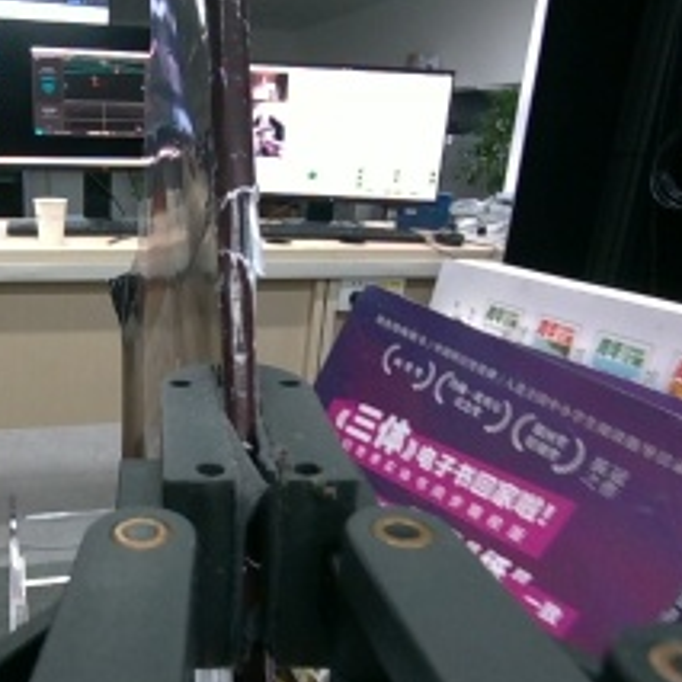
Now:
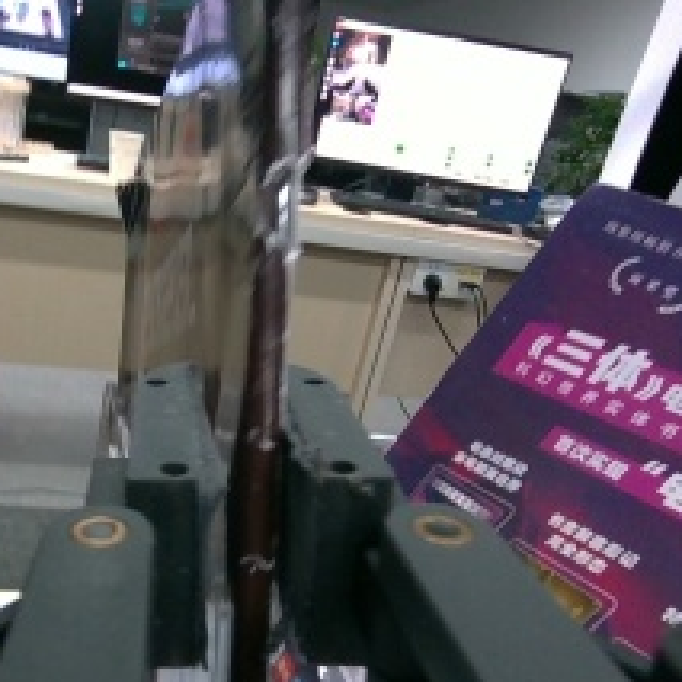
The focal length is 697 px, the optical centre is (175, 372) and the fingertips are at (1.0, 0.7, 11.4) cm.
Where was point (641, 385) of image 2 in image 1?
[405, 448]
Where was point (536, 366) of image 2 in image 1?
[341, 434]
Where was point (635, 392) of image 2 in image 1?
[402, 453]
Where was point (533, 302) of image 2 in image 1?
[335, 381]
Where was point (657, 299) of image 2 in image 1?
[411, 378]
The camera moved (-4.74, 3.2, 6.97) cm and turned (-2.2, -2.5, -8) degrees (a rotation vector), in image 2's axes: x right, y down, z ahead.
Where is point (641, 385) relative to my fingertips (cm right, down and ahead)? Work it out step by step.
In image 1: (405, 448)
Lens distortion: small
Without the rotation = (405, 448) rotated by (2.2, 2.5, 8) degrees = (427, 456)
Parallax in x = 427 - 641 = -214 px
Pixels from centre = 427 - 175 = 252 px
Depth = (focal length * move right - pixels from centre * move ahead) / parallax = (697 * (-4.74) - 252 * 6.97) / (-214) = (-3303.78 - 1756.44) / (-214) = -5060.22 / (-214) = 23.6 cm
Right of the camera ~ 16.0 cm
Down from the camera ~ 0.5 cm
From the fingertips = (right, down, depth) - fingertips = (16.0, 0.5, 23.6) - (1.0, 0.7, 11.4) = (15.0, -0.2, 12.2) cm
Would the fingertips close on that exact spot? no
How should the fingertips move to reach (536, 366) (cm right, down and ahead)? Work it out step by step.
In image 1: (341, 434)
Lens distortion: small
Without the rotation = (341, 434) rotated by (2.2, 2.5, 8) degrees = (364, 433)
Parallax in x = 364 - 536 = -172 px
Pixels from centre = 364 - 175 = 189 px
Depth = (focal length * move right - pixels from centre * move ahead) / parallax = (697 * (-4.74) - 189 * 6.97) / (-172) = (-3303.78 - 1317.33) / (-172) = -4621.11 / (-172) = 26.9 cm
Right of the camera = (x - centre x) * depth / focal length = (536 - 175) * 26.9 / 697 = 13.9 cm
Down from the camera = (y - centre y) * depth / focal length = (366 - 372) * 26.9 / 697 = -0.2 cm
From the fingertips = (right, down, depth) - fingertips = (13.9, -0.2, 26.9) - (1.0, 0.7, 11.4) = (12.9, -0.9, 15.5) cm
Would the fingertips close on that exact spot? no
